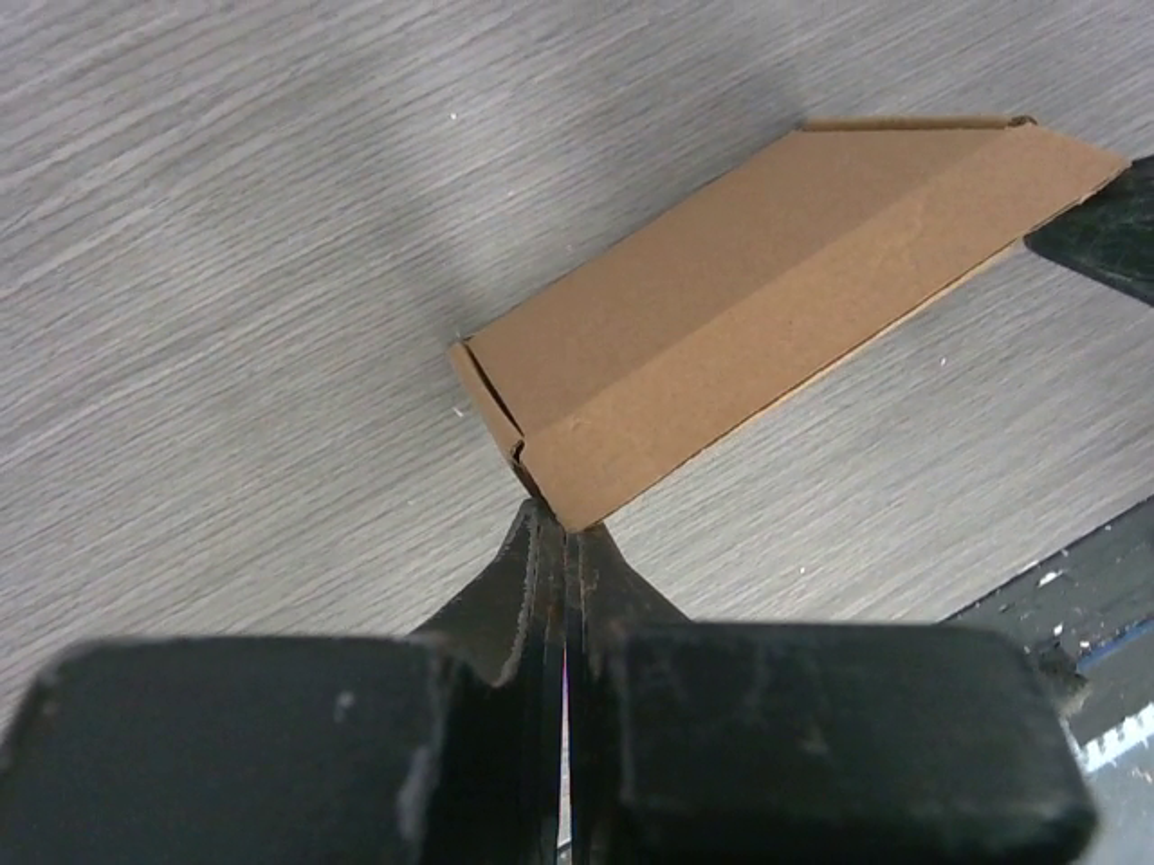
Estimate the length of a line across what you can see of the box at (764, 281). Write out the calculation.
Actual size ≈ 13.2 cm
Endpoints: (502, 448), (1026, 117)
Size in the image = sqrt((1026 - 502)^2 + (448 - 117)^2) = 620 px
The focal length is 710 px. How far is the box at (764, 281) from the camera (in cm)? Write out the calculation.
Distance from the camera = focal length * actual size / size in the image = 710 * 13.2 / 620 = 15.1 cm
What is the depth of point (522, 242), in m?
0.211
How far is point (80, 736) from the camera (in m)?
0.031
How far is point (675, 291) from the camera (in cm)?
16.6
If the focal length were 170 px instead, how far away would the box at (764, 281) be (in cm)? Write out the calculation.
Distance from the camera = focal length * actual size / size in the image = 170 * 13.2 / 620 = 3.6 cm
